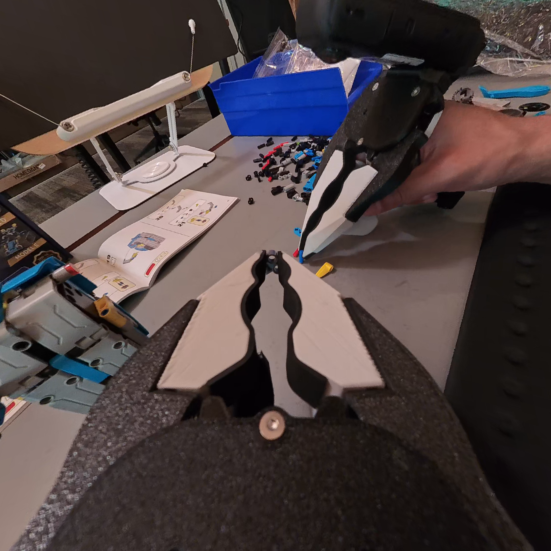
### Tell me how far into the scene the small grey connector seen at (272, 262) sits, measured from the camera. No need to be exact. Reply in plain English.
About 139 millimeters.

### Tell me how far into the scene the spot at pixel (446, 294) sits, measured from the camera. No need to be exact. Reply in plain English.
About 197 millimeters.

### Tell me how far into the scene the spot at pixel (513, 28) sits, measured from the camera. No need to be exact. Reply in plain English.
About 421 millimeters.

### Tell me how far into the scene the spot at pixel (65, 170) sits, measured from the camera. No need to be exact. Reply in plain English.
About 3028 millimeters.

